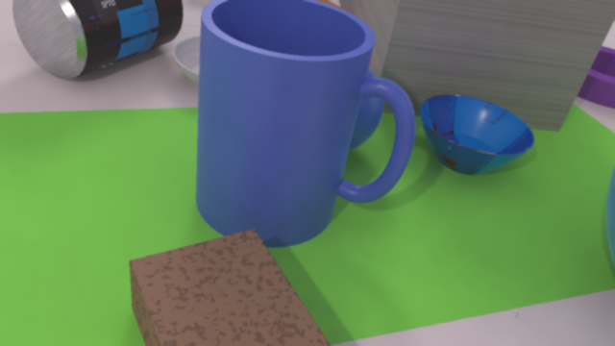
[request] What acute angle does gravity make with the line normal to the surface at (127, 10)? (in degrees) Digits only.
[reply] 65
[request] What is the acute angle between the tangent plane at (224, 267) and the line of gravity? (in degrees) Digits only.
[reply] 90
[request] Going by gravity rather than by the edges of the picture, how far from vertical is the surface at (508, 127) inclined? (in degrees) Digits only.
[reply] 28
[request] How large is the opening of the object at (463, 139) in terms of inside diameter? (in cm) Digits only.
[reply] 8
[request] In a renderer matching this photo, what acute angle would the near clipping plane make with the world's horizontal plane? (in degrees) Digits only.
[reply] 55
